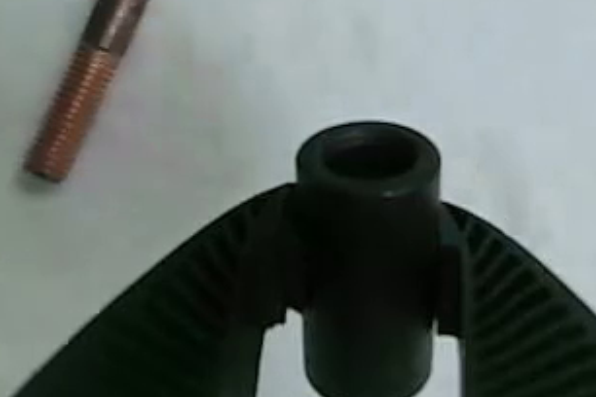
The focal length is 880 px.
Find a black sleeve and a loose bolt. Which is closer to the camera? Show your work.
Black sleeve: pixel (371, 347), depth: about 12.9 cm
Loose bolt: pixel (125, 10), depth: about 18.4 cm
Depths: 12.9 < 18.4
Closer: black sleeve
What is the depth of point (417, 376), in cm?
13.6
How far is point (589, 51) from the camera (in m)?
0.190
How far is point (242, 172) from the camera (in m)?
0.187
